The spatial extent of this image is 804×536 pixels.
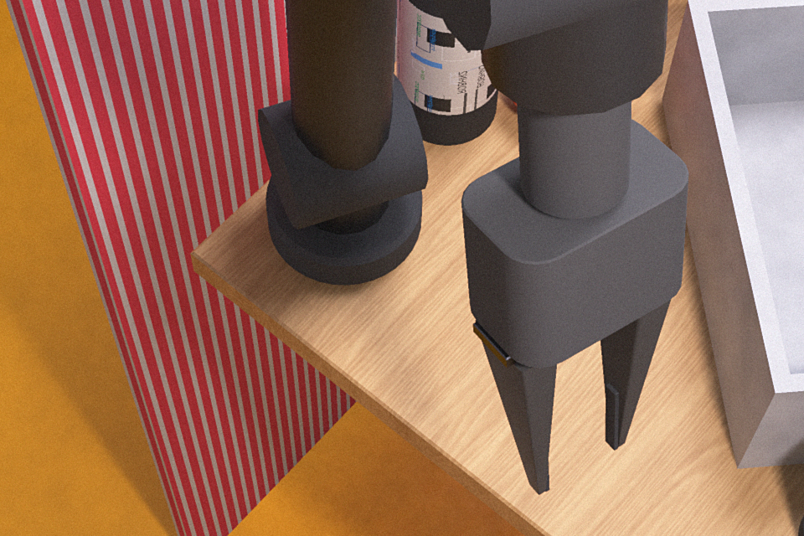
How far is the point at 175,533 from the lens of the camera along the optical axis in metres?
1.965

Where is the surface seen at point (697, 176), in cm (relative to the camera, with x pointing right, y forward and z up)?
(20.6, 112.8, 6.4)

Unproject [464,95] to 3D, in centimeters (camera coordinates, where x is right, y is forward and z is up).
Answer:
(4.4, 114.6, 12.3)

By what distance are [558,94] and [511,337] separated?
12.5 centimetres

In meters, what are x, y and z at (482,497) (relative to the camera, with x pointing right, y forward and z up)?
(0.054, 1.087, -0.155)

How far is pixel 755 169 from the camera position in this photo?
118.9 cm

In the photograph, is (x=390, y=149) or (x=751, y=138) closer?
(x=390, y=149)

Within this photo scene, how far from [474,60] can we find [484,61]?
1.810ft

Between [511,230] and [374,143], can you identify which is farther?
[374,143]

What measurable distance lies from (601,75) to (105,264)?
0.820m

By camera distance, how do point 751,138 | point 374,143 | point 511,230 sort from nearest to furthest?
point 511,230 < point 374,143 < point 751,138

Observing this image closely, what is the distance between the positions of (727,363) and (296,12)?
0.387 metres

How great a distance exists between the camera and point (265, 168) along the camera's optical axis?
4.683 feet

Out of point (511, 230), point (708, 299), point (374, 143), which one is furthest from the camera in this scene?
point (708, 299)

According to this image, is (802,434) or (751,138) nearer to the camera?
(802,434)

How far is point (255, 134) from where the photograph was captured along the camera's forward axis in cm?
137.1

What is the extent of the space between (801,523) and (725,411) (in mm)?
92

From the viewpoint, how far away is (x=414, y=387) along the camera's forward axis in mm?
1103

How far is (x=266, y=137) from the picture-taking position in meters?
1.081

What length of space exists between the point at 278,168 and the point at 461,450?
8.83 inches

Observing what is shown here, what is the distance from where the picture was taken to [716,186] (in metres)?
1.077

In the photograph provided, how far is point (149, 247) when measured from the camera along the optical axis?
4.397 feet

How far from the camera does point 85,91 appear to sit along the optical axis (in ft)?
3.678
